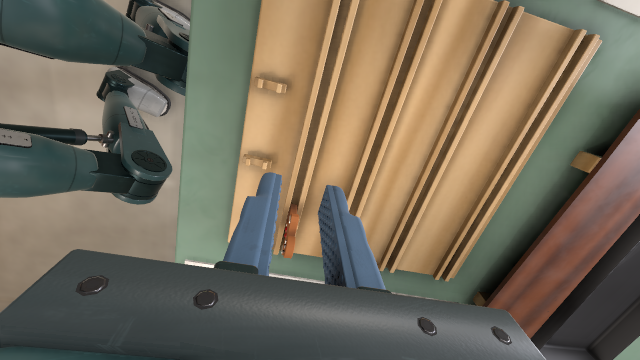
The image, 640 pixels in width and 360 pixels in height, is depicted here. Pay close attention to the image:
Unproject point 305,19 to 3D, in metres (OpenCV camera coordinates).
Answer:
(-0.013, -0.142, 0.233)

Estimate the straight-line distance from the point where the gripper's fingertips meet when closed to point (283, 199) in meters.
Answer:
0.162

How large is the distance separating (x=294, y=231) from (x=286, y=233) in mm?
14

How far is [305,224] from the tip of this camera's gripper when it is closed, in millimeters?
182

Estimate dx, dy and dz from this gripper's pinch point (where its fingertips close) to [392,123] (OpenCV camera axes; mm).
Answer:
(86, -66, 119)

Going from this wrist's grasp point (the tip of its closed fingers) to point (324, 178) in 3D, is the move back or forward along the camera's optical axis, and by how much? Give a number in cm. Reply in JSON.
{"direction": "forward", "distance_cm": 15.0}

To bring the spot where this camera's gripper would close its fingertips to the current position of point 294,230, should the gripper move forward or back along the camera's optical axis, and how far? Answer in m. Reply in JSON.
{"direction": "forward", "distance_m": 0.117}

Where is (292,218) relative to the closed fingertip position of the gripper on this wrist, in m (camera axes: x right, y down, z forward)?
(-0.017, 0.031, 0.115)

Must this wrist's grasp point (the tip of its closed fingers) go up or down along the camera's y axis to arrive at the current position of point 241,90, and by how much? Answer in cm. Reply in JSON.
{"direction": "up", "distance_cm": 9.8}

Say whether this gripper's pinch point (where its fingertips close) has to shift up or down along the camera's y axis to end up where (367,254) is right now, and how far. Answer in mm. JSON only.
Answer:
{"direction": "down", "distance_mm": 20}

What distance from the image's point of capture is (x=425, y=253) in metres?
0.360

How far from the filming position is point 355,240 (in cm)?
10.7

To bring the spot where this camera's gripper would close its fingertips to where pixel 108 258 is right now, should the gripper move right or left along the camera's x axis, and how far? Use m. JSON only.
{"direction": "left", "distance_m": 0.034}

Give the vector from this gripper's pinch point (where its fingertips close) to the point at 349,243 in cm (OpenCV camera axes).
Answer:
(2.3, 1.7, -4.8)

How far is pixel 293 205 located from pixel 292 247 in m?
0.066

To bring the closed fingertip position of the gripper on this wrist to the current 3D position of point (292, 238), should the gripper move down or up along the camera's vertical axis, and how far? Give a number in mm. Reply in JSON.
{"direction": "down", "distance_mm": 50}

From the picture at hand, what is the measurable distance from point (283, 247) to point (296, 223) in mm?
36

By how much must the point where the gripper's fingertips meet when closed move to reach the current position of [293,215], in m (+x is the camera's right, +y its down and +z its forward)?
(-0.016, 0.028, 0.117)

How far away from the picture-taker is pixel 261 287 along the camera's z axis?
60 millimetres

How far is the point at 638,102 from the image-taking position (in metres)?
0.297
